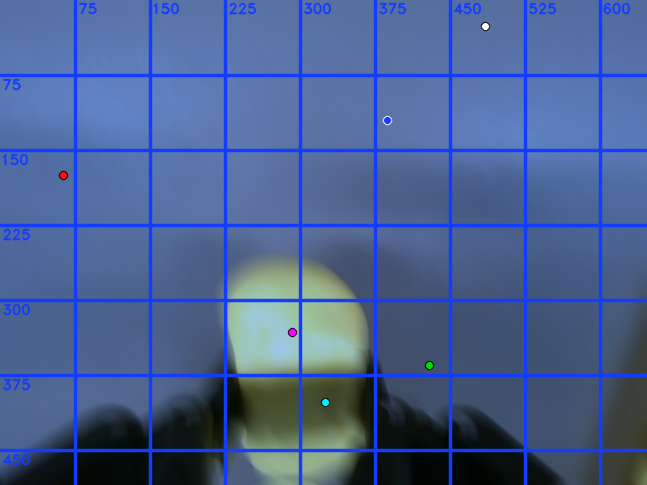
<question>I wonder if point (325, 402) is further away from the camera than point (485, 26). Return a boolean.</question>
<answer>false</answer>
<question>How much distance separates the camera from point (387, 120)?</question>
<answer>200 mm</answer>
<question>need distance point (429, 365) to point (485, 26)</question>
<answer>184 mm</answer>
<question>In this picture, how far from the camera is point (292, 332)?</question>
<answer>133 mm</answer>
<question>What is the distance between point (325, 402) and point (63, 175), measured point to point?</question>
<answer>181 mm</answer>
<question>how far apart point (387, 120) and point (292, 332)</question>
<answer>123 mm</answer>
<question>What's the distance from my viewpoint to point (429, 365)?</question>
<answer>233 mm</answer>
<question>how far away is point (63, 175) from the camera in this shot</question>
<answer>207 mm</answer>
